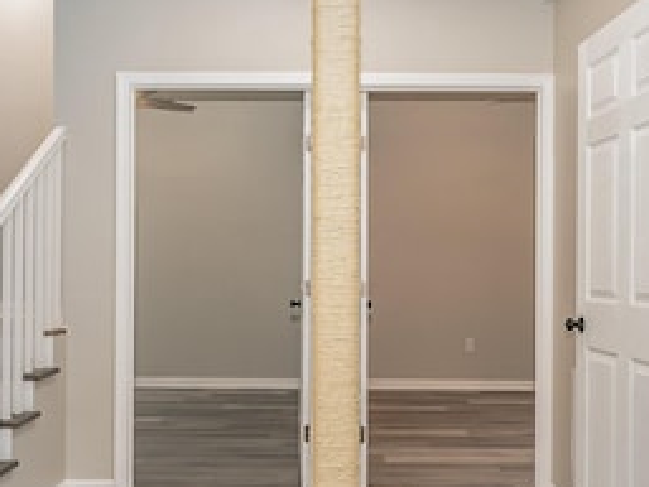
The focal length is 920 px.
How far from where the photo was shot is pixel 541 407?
4617 millimetres

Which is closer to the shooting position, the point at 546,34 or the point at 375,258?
the point at 546,34

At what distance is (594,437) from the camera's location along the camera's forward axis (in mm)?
3482

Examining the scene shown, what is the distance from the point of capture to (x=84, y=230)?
14.8 ft

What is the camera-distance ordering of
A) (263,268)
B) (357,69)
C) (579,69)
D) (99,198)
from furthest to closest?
1. (263,268)
2. (99,198)
3. (579,69)
4. (357,69)

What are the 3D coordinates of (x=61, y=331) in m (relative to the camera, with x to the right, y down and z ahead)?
(-1.27, 0.43, 4.41)

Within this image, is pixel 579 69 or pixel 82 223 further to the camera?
pixel 82 223

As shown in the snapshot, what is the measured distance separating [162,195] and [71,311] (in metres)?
4.14

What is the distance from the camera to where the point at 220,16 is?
4.56 metres

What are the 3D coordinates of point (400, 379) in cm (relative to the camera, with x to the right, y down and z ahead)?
(70, 127, 846)

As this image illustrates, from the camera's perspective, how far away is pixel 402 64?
14.9ft

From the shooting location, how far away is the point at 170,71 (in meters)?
4.55

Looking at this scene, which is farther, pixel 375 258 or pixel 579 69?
pixel 375 258

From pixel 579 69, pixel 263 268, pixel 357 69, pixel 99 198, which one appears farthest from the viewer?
pixel 263 268

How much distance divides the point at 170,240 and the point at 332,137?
20.9 feet

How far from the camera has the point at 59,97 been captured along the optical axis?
4558 millimetres

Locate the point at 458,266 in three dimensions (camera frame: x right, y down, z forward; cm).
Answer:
(124, 21, 851)

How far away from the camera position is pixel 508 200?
335 inches

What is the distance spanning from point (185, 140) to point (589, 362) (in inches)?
226

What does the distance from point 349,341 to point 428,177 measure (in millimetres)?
6304

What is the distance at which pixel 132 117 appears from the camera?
456cm

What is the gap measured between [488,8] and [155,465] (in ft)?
10.2

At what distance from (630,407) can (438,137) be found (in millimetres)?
5631
